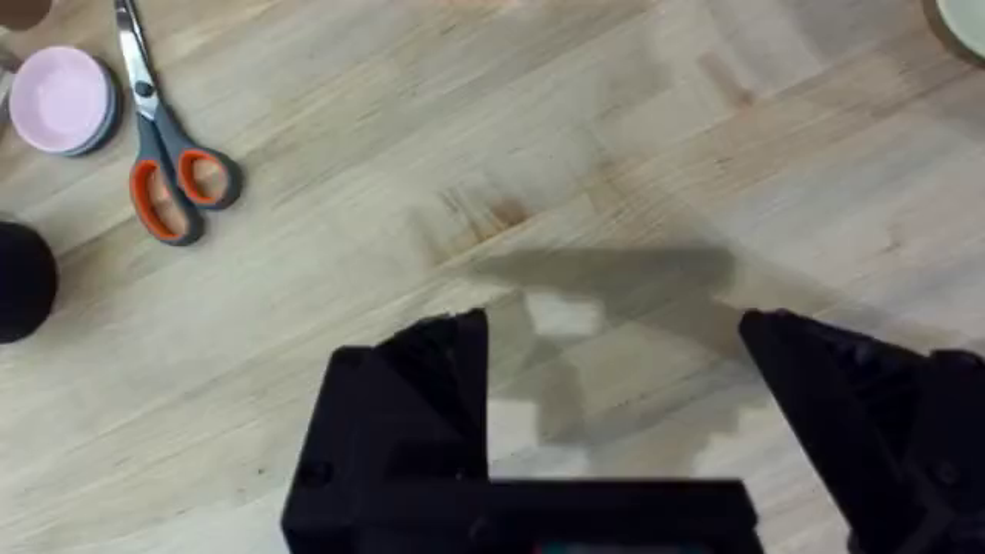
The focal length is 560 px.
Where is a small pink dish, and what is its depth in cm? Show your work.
Position in the image: (62, 100)
Edge pixels: (64, 46), (64, 156)
Span in the image = 156 - 46 = 110 px
Actual span ≈ 8.2 cm
Depth = focal length × actual span / span in the image = 560 × 8.2 / 110 = 41.7 cm
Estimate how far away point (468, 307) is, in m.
0.384
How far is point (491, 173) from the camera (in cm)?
38.6
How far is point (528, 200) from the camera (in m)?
0.382
